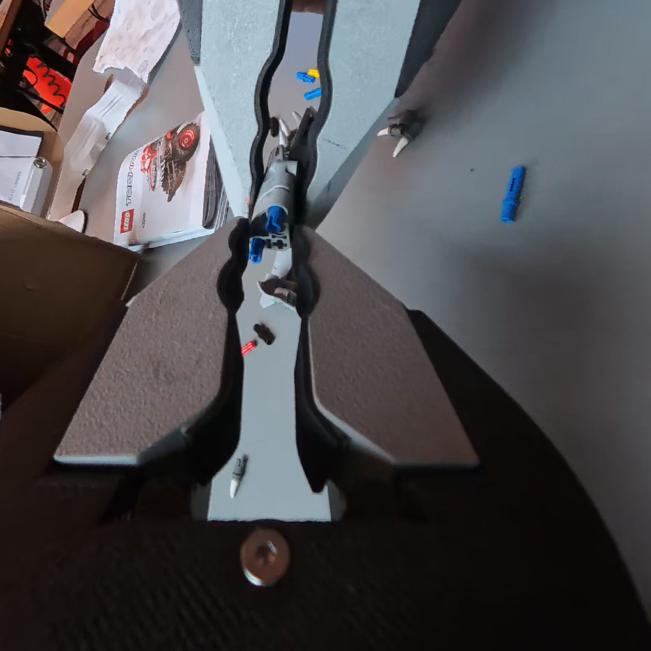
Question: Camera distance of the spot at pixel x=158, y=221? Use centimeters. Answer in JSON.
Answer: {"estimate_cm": 31.0}

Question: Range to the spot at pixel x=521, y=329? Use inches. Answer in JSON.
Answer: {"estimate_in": 6.8}

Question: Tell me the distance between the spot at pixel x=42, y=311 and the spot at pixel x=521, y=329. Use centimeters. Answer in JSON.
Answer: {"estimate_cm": 32.8}

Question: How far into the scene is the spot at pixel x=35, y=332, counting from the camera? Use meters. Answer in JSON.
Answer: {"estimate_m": 0.307}

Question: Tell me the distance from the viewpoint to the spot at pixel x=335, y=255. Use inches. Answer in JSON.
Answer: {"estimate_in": 4.4}

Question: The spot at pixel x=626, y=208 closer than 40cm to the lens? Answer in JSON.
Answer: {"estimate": true}

